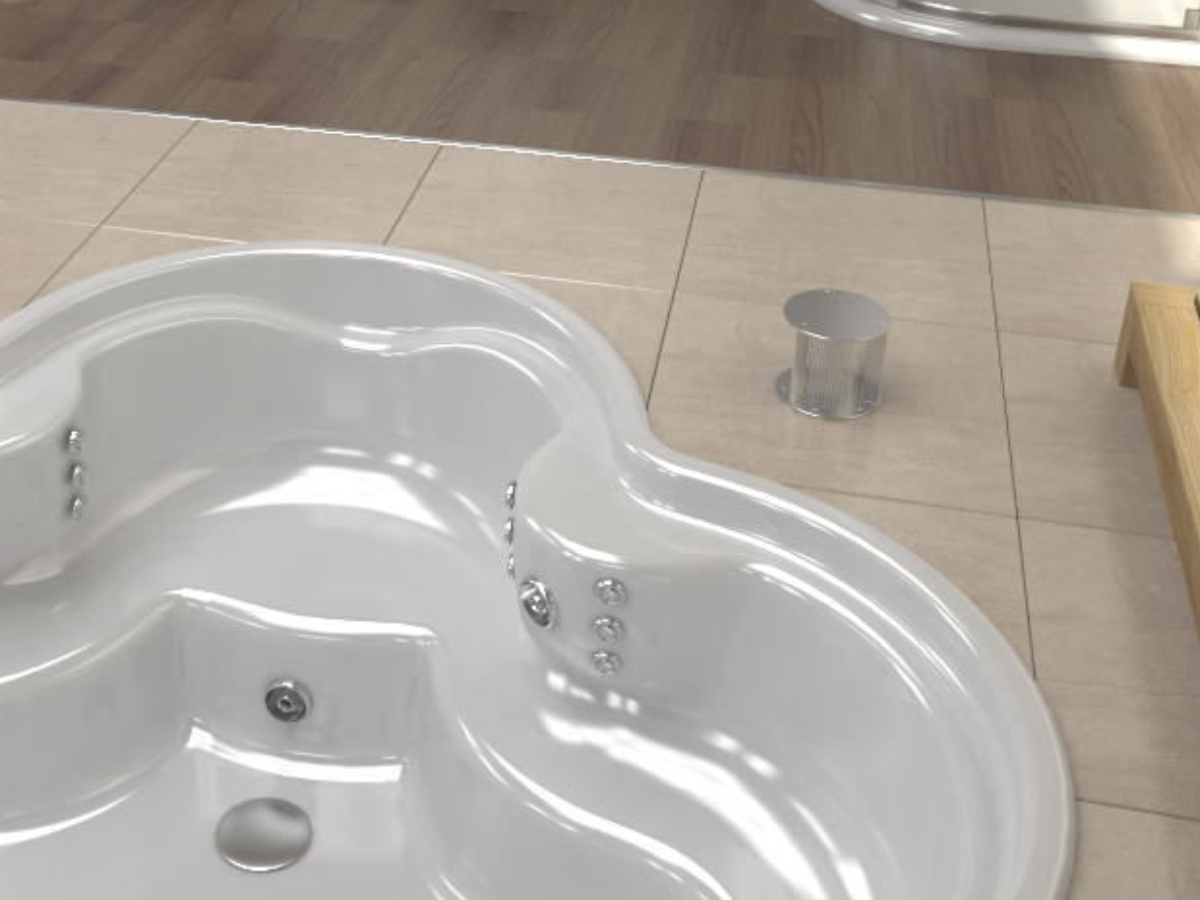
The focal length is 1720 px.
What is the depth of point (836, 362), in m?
2.406
